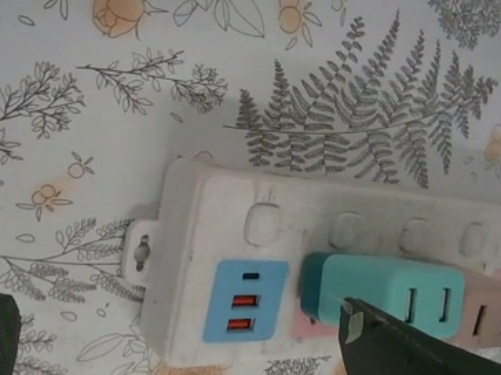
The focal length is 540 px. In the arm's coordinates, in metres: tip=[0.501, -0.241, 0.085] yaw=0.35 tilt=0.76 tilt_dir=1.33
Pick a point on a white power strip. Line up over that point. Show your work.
White power strip: at (222, 213)
Going straight down, the gripper lands at: (95, 246)
Gap right in the image ≈ 0.037 m
Gap up in the image ≈ 0.015 m
Image right, in the arm's axes = (cos(yaw), sin(yaw)) = (cos(0.35), sin(0.35)) = (0.939, 0.343)
Image up, in the arm's axes = (-sin(yaw), cos(yaw)) = (-0.343, 0.939)
Move = gap right × image right + gap up × image up = 0.037 × (0.939, 0.343) + 0.015 × (-0.343, 0.939) = (0.030, 0.027) m
New position = tip + move = (0.501, -0.241) + (0.030, 0.027) = (0.531, -0.214) m
Distance to move = √(0.030² + 0.027²) = 0.040 m
Lined up before moving (within 0.02 m)? 0.040 ≥ 0.02, so no
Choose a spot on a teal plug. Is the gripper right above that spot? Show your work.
Teal plug: at (423, 293)
Going straight down, the gripper lands at: (95, 246)
Gap right in the image ≈ 0.091 m
Gap up in the image ≈ -0.010 m
Image right, in the arm's axes = (cos(yaw), sin(yaw)) = (cos(0.35), sin(0.35)) = (0.939, 0.343)
Image up, in the arm's axes = (-sin(yaw), cos(yaw)) = (-0.343, 0.939)
Move = gap right × image right + gap up × image up = 0.091 × (0.939, 0.343) + (-0.010) × (-0.343, 0.939) = (0.089, 0.022) m
New position = tip + move = (0.501, -0.241) + (0.089, 0.022) = (0.590, -0.219) m
Distance to move = √(0.089² + 0.022²) = 0.092 m
Lined up (within 0.02 m)? 0.092 ≥ 0.02, so no
